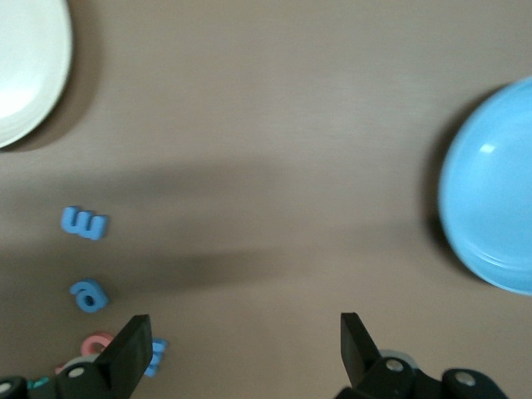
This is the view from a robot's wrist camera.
The along-axis distance from the fingertips to the blue plate seen at (485,199) works out to 141 millimetres.
In the plane normal to the approach direction, the tool must move to align with the blue plate seen at (485,199) by 217 millimetres to the right and 44 millimetres up.
